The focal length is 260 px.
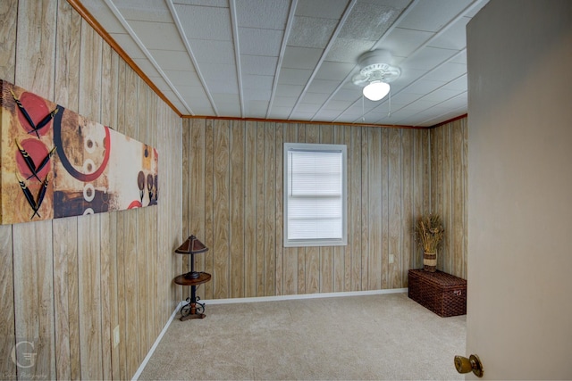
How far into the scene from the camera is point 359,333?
9.03ft

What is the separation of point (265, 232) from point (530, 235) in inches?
123

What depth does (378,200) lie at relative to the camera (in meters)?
3.89

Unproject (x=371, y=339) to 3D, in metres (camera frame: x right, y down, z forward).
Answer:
(0.85, 1.49, 2.64)

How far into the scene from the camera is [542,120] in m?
0.65

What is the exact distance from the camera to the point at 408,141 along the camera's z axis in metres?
3.98

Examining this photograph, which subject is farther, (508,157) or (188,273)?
(188,273)

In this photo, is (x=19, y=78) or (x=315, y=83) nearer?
(x=19, y=78)

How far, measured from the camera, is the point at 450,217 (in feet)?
11.9

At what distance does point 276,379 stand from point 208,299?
171 cm

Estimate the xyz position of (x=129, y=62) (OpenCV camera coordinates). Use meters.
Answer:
(-1.15, -0.94, 1.93)

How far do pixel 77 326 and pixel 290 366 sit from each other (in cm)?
161

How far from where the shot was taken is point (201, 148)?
3502 mm

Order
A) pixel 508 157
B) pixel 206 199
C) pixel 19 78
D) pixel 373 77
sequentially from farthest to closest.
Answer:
pixel 206 199 → pixel 373 77 → pixel 19 78 → pixel 508 157

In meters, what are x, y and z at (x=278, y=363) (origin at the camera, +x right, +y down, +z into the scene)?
(-0.07, 1.49, 2.27)

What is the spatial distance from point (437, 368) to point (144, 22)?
10.8 feet

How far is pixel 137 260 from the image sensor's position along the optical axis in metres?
2.14

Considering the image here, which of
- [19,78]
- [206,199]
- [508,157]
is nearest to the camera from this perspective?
[508,157]

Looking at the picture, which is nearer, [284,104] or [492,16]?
[492,16]

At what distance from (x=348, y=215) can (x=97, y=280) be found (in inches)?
119

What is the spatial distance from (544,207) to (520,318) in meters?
0.31

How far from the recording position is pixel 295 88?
2488 mm

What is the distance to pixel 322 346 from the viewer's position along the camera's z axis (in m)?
2.51
